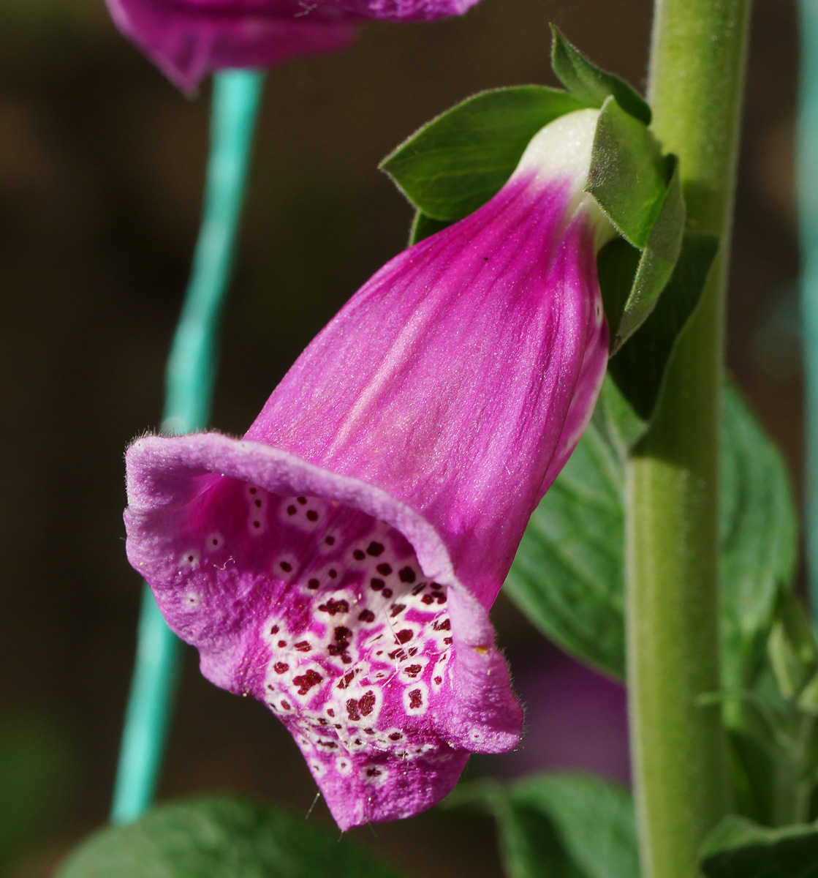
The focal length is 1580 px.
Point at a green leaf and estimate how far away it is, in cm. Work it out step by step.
Location: (752, 539)
Opposite edges: (739, 394), (747, 684)
Size in pixels = sqrt((747 - 739)^2 + (684 - 394)^2) = 290 px
Real size ≈ 2.3 cm
Distance = focal length * real size / size in pixels = 1580 * 2.3 / 290 = 12.5 cm
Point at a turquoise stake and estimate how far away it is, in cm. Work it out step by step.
Location: (189, 418)
Opposite edges: (131, 818), (237, 70)
Size in pixels = sqrt((237 - 131)^2 + (818 - 70)^2) = 755 px
Real size ≈ 7.2 cm
Distance = focal length * real size / size in pixels = 1580 * 7.2 / 755 = 15.1 cm
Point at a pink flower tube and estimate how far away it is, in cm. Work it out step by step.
Location: (393, 494)
Opposite edges: (283, 721), (582, 110)
Size in pixels = sqrt((582 - 283)^2 + (721 - 110)^2) = 680 px
Real size ≈ 3.8 cm
Distance = focal length * real size / size in pixels = 1580 * 3.8 / 680 = 8.8 cm
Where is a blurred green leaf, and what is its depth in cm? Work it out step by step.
Location: (595, 549)
Opposite edges: (508, 580), (795, 519)
Size in pixels = sqrt((795 - 508)^2 + (580 - 519)^2) = 293 px
Real size ≈ 2.3 cm
Distance = focal length * real size / size in pixels = 1580 * 2.3 / 293 = 12.4 cm
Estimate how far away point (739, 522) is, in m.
0.127
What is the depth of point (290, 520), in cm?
9.0
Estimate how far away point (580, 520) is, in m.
0.128
